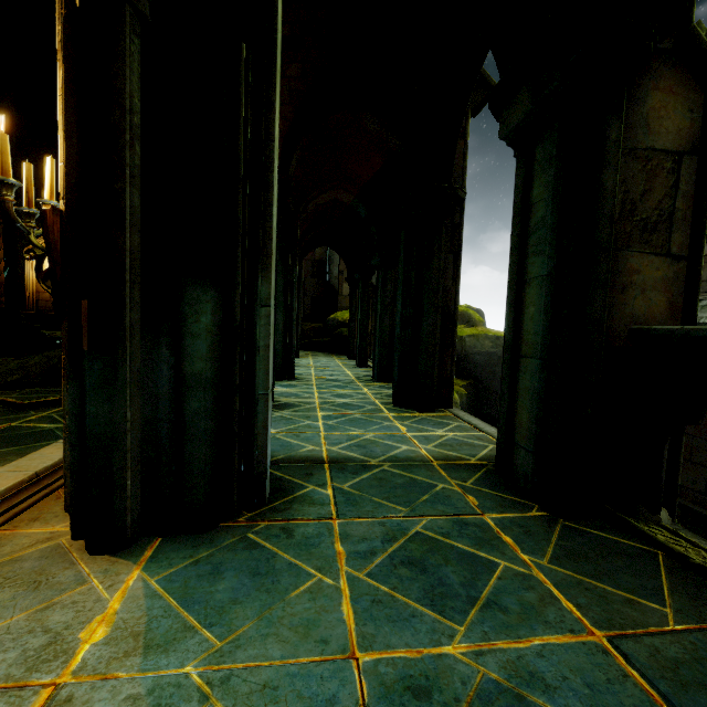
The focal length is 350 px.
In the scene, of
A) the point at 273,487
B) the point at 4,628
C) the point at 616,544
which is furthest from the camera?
the point at 273,487

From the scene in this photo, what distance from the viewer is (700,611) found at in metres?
1.63

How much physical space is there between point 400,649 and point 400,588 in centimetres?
33

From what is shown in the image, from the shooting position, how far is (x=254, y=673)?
1247 mm

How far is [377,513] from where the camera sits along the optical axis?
2.38m

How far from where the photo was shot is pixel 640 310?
243cm

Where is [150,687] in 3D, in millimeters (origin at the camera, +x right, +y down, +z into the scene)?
(-679, 1119, 1184)

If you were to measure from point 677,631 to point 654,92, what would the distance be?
308 centimetres

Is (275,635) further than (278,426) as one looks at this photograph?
No

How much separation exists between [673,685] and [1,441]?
602cm

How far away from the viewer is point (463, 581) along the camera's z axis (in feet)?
5.78

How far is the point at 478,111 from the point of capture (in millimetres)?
5824

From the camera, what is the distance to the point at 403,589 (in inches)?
66.6

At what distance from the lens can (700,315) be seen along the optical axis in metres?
10.4

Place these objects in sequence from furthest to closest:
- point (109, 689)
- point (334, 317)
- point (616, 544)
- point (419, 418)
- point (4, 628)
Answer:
1. point (334, 317)
2. point (419, 418)
3. point (616, 544)
4. point (4, 628)
5. point (109, 689)

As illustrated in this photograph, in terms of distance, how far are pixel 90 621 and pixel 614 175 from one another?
3.62 metres

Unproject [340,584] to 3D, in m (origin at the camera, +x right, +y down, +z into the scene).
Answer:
(-0.06, 1.12, 1.71)

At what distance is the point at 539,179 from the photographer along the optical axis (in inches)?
107

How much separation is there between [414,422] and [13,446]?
15.6 ft

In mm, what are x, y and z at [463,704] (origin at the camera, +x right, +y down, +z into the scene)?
(367, 1170, 1179)

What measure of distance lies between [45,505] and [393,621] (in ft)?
7.66

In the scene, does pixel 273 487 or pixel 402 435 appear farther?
pixel 402 435
